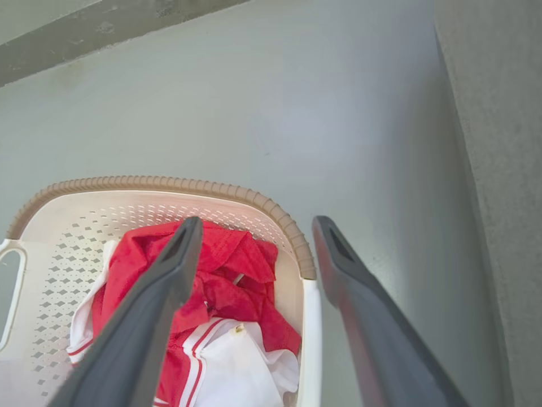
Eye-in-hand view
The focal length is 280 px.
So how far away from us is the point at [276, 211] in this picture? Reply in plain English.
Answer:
The estimated depth of the point at [276, 211] from the camera is 7.1 inches.
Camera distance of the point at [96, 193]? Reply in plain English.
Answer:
The point at [96, 193] lies at roughly 8.6 inches from the camera.
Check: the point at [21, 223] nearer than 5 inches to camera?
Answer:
no
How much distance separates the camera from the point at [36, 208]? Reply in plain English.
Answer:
The point at [36, 208] is at a depth of 8.6 inches.
